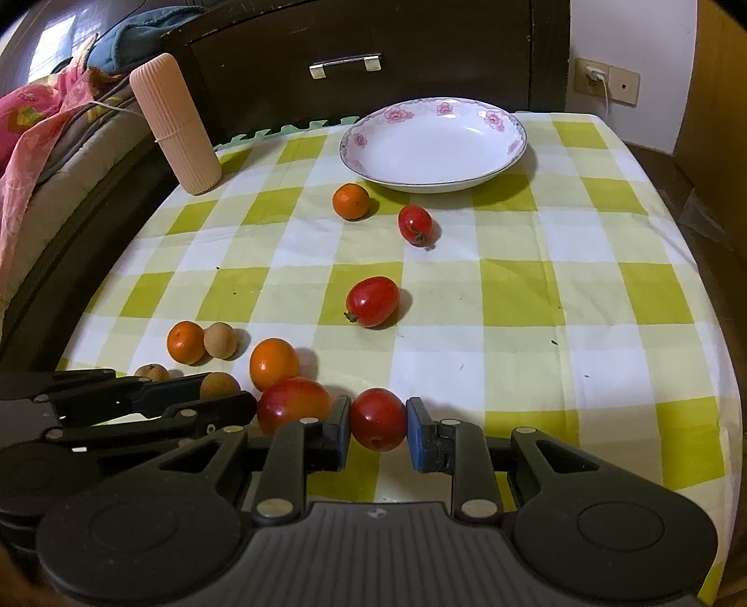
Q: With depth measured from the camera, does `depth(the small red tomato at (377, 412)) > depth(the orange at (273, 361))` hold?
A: no
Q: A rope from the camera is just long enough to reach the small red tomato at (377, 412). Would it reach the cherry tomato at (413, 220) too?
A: no
